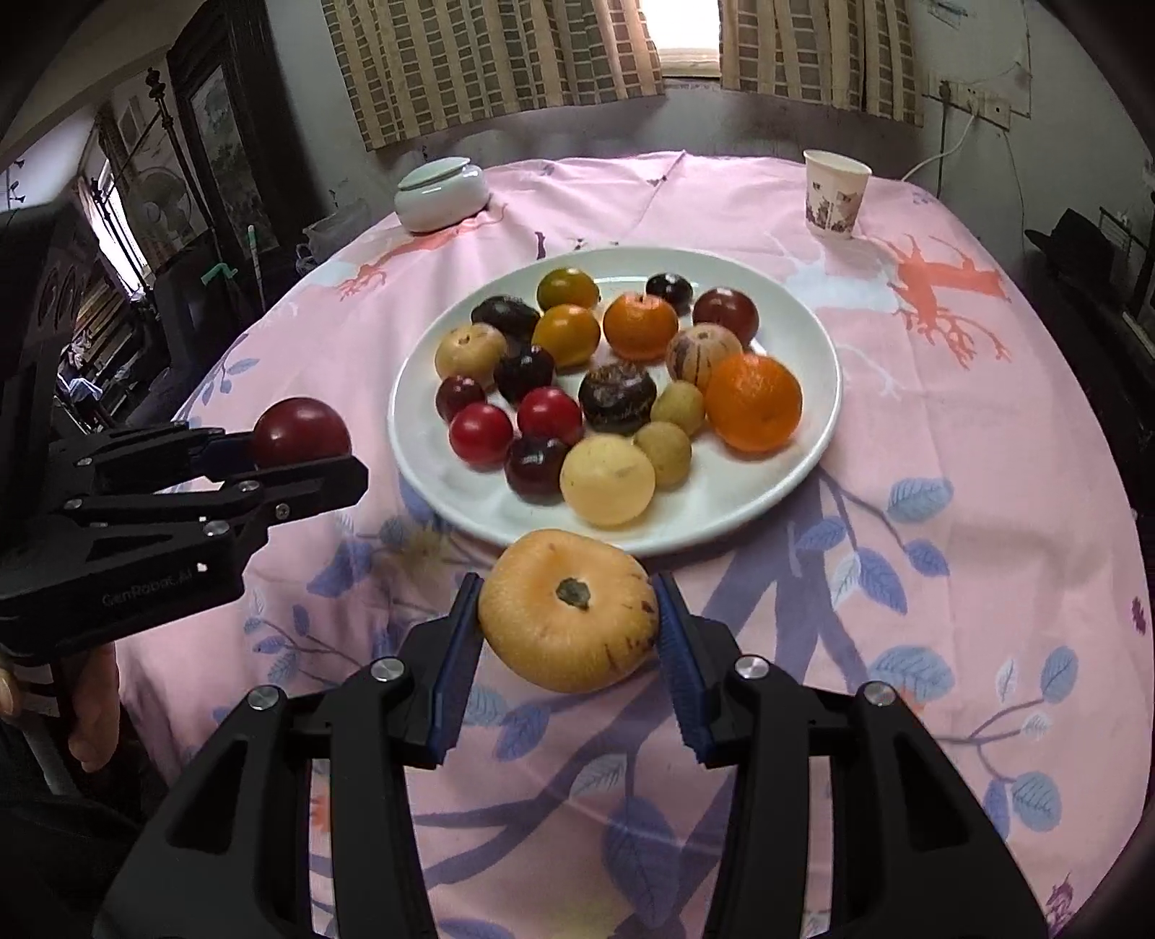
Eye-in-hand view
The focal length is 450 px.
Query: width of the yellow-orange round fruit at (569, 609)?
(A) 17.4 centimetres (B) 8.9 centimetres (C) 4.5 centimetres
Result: (C)
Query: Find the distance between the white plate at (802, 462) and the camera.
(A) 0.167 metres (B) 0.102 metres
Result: (A)
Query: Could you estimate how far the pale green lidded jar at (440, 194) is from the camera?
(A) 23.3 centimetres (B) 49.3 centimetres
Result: (B)
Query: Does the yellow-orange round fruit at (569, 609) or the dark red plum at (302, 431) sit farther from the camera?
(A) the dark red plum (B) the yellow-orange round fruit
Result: (A)
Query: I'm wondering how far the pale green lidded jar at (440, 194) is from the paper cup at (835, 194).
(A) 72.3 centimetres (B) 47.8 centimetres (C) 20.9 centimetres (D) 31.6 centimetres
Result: (B)
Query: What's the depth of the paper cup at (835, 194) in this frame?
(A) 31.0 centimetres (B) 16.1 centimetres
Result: (A)
